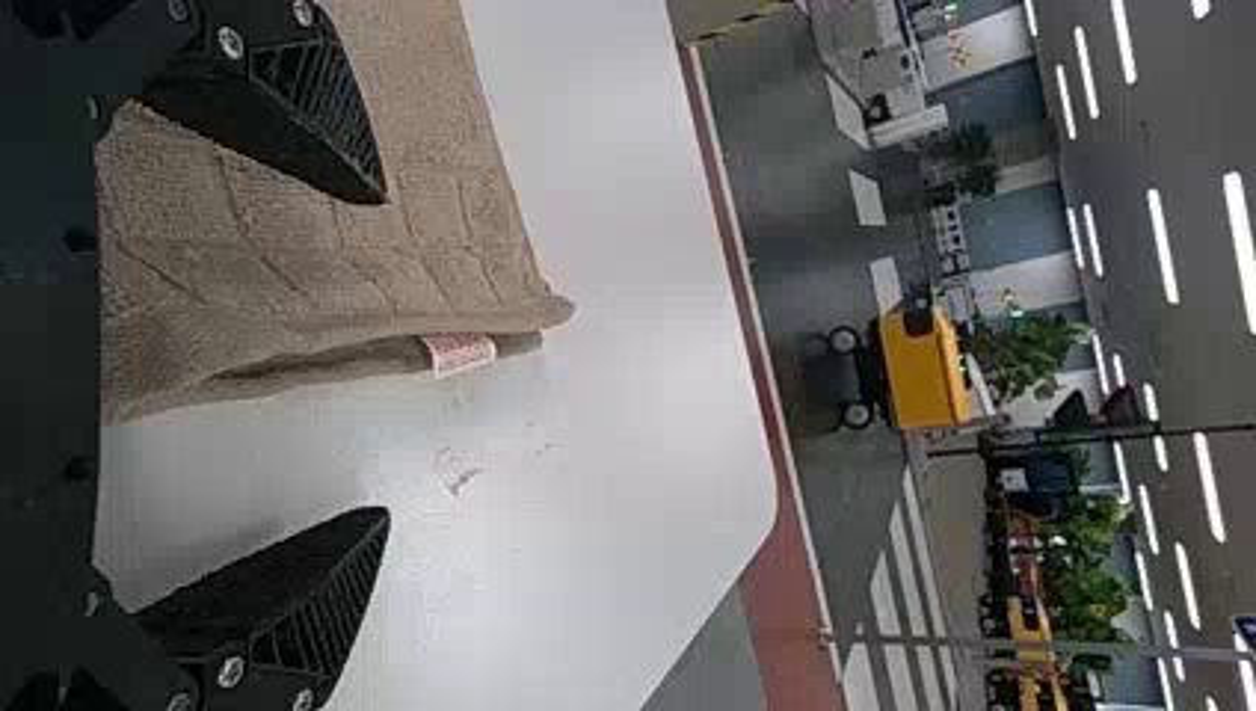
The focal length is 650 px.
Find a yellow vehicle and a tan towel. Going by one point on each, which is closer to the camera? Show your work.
Yellow vehicle: at (916, 339), depth ≈ 387.5 cm
Tan towel: at (276, 288), depth ≈ 19.3 cm
Compare the depths: 19.3 < 387.5
Closer to the camera: tan towel
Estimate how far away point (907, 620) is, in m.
4.70
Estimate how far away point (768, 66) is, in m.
4.44
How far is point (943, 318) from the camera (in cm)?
396.8
